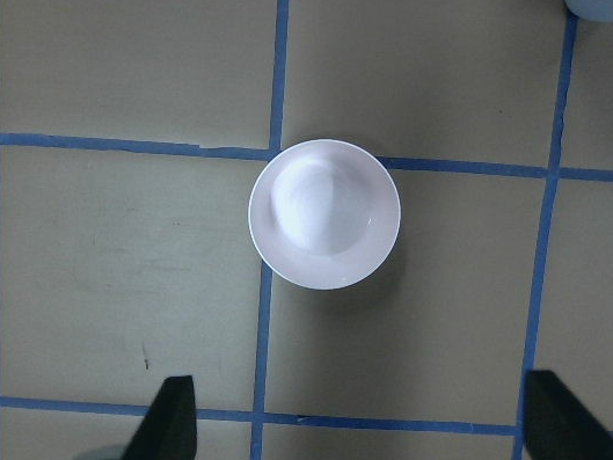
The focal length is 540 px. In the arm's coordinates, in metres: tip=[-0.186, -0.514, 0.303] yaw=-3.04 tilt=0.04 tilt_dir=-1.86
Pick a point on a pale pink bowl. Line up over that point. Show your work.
Pale pink bowl: pixel (325, 213)
Spot straight below the gripper: (325, 231)
Error right in the picture: about 0.001 m
Error up in the picture: about 0.015 m
Picture right, in the arm's axes = (cos(yaw), sin(yaw)) = (cos(-3.04), sin(-3.04)) = (-0.995, -0.101)
Picture up, in the arm's axes = (-sin(yaw), cos(yaw)) = (0.101, -0.995)
Move = error right * picture right + error up * picture up = 0.001 * (-0.995, -0.101) + 0.015 * (0.101, -0.995) = (0.001, -0.015) m
Target = tip + move = (-0.186, -0.514) + (0.001, -0.015) = (-0.185, -0.529) m
Distance to move = sqrt(0.001^2 + (-0.015)^2) = 0.015 m
Already lined up (within 0.02 m)? 0.015 < 0.02, so yes
